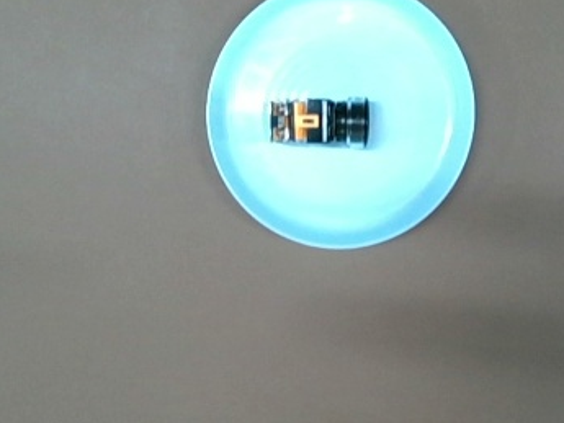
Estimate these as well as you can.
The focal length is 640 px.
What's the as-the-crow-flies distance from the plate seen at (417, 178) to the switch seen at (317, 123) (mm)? about 84 mm
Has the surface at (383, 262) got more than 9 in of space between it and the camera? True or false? true
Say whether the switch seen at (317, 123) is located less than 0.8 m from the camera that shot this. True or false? true
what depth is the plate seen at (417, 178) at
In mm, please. about 446 mm
